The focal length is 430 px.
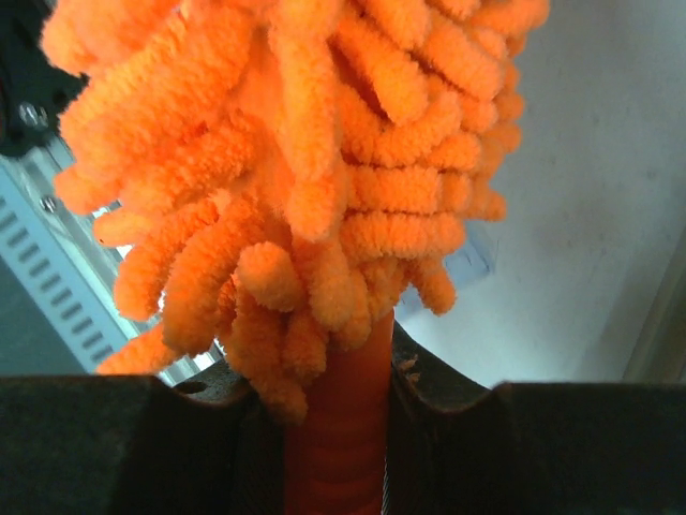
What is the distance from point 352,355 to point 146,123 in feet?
0.175

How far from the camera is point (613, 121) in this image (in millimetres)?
204

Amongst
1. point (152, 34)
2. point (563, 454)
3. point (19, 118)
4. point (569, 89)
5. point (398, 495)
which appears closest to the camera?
point (563, 454)

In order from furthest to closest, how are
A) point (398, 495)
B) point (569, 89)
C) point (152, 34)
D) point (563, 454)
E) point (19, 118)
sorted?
point (19, 118), point (569, 89), point (398, 495), point (152, 34), point (563, 454)

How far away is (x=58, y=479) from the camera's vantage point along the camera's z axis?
0.103 ft

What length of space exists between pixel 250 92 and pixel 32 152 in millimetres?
247

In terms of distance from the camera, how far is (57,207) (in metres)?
0.248

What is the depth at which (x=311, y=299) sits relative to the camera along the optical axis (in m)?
0.068

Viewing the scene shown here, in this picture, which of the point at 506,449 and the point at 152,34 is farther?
the point at 152,34

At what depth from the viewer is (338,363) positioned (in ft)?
0.272

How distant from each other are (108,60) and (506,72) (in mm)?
69

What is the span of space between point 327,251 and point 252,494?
4.0 cm

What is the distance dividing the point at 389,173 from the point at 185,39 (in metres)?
0.037

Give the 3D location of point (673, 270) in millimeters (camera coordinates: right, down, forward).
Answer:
(169, 4, 214)

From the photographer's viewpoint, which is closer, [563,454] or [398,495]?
[563,454]

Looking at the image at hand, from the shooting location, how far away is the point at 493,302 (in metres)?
0.230

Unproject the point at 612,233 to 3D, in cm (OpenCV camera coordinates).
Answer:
(13.8, -1.5, 21.5)

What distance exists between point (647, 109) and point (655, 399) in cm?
22.4

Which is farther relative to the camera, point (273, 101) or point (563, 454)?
point (273, 101)

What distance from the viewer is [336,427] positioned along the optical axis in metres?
0.087

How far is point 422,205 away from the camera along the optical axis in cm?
7.3

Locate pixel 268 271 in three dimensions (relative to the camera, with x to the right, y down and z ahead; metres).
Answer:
(-0.011, 0.001, 0.062)

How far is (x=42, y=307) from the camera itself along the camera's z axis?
0.875 ft
